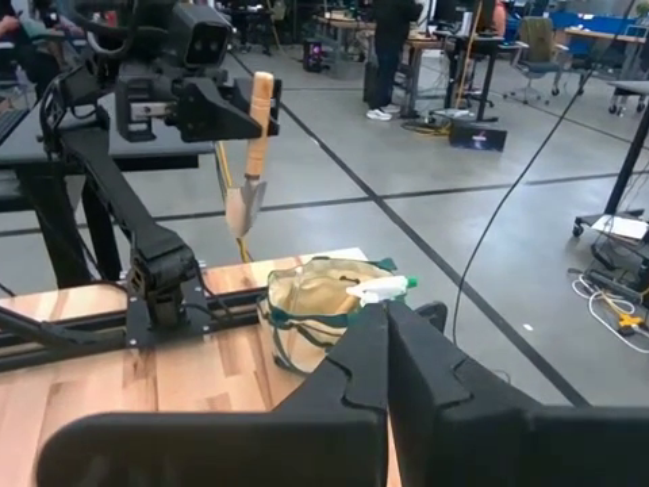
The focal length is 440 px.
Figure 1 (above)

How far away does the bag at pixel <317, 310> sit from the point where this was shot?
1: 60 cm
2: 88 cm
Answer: 1
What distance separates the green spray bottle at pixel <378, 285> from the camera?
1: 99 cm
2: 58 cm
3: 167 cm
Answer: 2
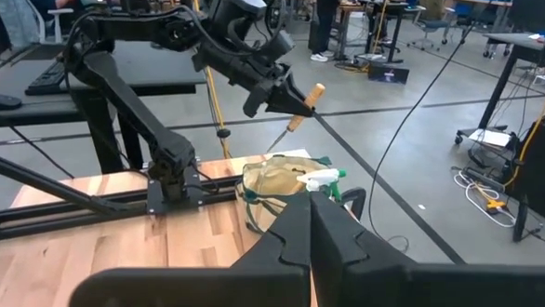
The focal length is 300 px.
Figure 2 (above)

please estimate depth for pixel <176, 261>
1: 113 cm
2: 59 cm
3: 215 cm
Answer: 2
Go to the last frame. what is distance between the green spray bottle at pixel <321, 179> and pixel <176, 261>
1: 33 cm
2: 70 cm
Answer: 1
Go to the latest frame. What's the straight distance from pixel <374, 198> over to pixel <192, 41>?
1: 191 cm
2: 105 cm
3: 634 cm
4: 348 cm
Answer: 1
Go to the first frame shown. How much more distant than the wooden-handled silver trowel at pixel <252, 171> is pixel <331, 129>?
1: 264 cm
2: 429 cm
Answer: 2
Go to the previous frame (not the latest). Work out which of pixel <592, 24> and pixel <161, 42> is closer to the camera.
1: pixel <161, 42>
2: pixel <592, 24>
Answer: 1
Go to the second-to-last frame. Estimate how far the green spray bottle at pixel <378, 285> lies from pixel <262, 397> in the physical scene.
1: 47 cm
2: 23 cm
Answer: 2
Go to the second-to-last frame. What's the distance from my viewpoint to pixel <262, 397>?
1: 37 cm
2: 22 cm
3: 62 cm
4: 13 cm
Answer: 3
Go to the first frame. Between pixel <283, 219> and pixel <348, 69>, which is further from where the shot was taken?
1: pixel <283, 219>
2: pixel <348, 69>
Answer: 2
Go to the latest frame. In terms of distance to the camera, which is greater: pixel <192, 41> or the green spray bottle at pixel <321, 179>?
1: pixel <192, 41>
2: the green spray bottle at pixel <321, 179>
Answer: 2
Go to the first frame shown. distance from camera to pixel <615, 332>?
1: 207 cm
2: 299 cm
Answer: 1
